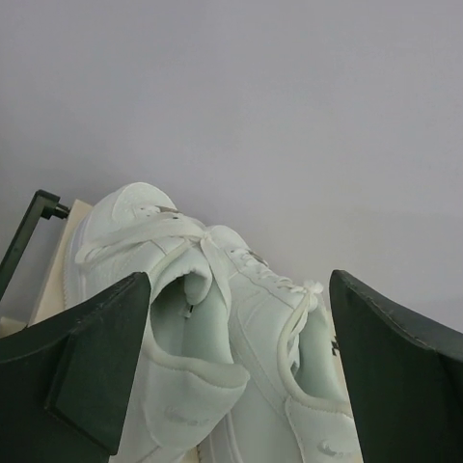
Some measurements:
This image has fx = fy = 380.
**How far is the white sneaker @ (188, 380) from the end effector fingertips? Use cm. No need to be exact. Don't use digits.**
Six centimetres.

